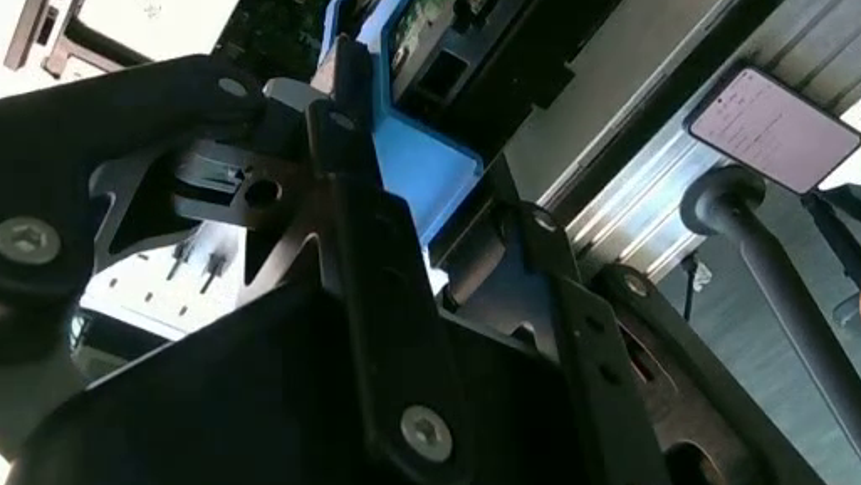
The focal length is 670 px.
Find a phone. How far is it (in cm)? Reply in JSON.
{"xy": [752, 118], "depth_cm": 58.8}
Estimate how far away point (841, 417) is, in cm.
56.9
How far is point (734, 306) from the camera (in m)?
1.90
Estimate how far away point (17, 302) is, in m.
0.06
